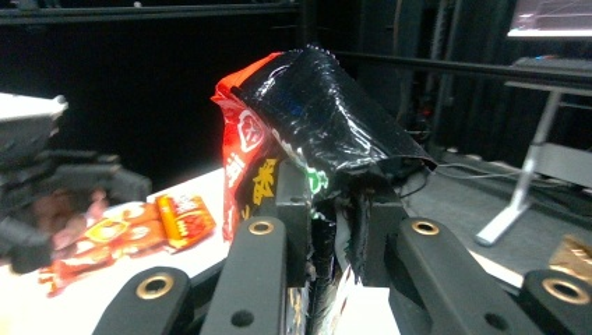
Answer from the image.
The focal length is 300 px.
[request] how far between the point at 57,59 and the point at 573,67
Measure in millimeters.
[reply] Around 1698 mm, point to point.
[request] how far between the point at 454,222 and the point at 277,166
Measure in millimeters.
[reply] Around 1656 mm, point to point.
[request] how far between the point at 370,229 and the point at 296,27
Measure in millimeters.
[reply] Around 1608 mm, point to point.
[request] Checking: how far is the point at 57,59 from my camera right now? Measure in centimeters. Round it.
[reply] About 92 cm from the camera.
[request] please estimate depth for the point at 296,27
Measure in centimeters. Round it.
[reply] It's about 152 cm away.
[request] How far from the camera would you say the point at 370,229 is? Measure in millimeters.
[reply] Depth: 79 mm.
